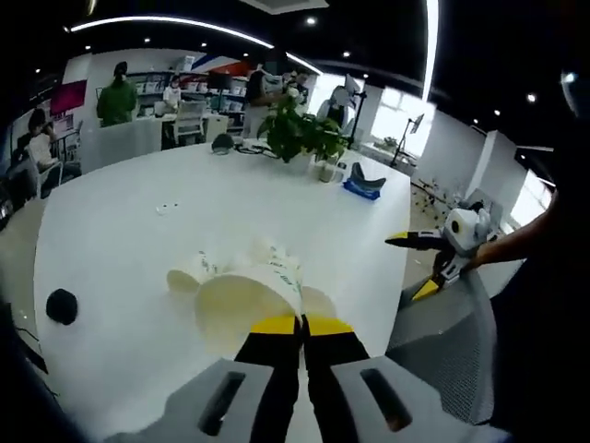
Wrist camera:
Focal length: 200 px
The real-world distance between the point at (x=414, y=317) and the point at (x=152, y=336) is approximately 474 millimetres.
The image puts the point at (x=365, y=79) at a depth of 4507 millimetres.
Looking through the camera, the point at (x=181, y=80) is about 3393 millimetres away.
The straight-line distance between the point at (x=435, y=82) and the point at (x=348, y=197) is 4764 millimetres.
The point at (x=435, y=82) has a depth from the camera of 2815 millimetres.
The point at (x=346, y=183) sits 842 millimetres from the camera.
